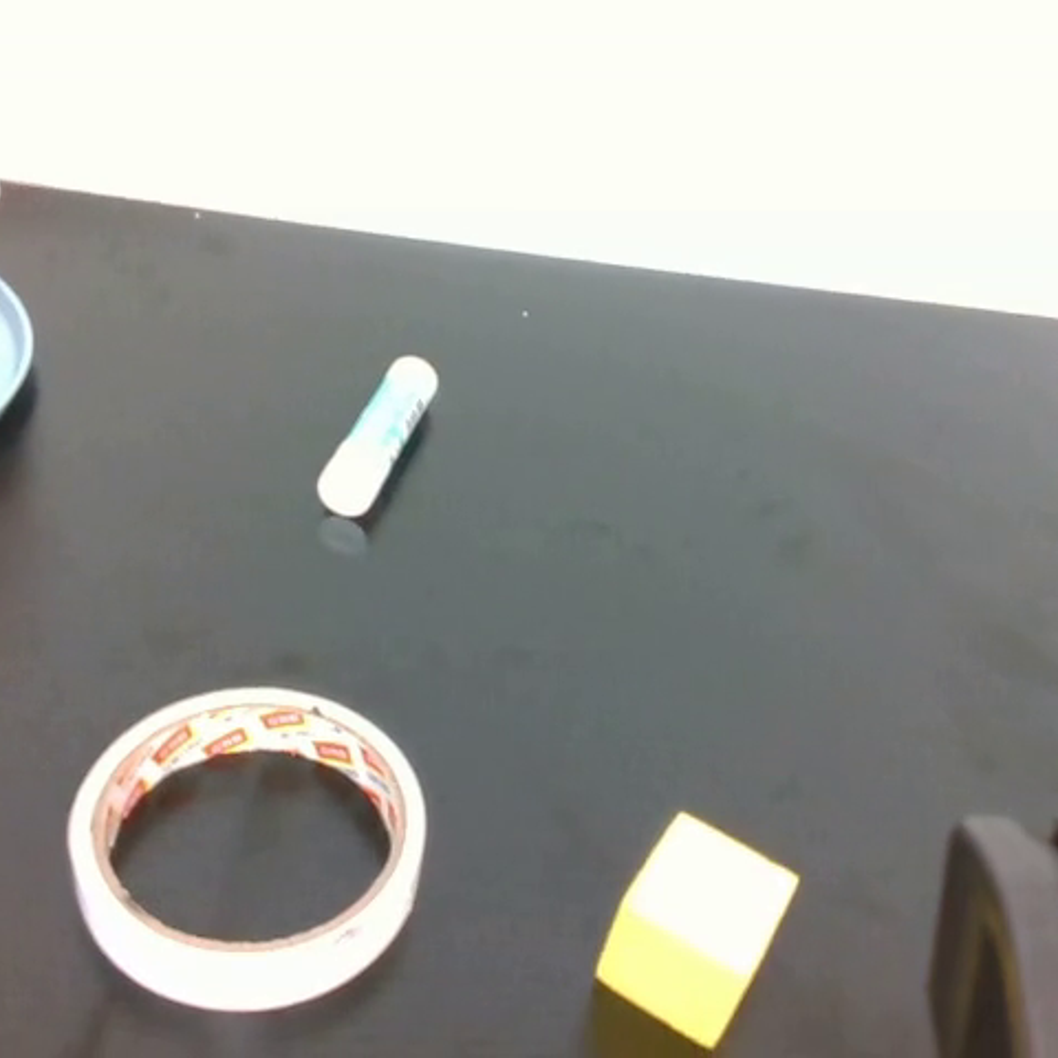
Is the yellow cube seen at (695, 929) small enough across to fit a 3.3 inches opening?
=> yes
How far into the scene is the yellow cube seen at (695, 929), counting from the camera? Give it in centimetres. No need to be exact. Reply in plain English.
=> The yellow cube seen at (695, 929) lies at roughly 33 centimetres from the camera.
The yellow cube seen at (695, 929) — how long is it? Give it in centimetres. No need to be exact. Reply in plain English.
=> Lengthwise, the yellow cube seen at (695, 929) comes in at around 5 centimetres.
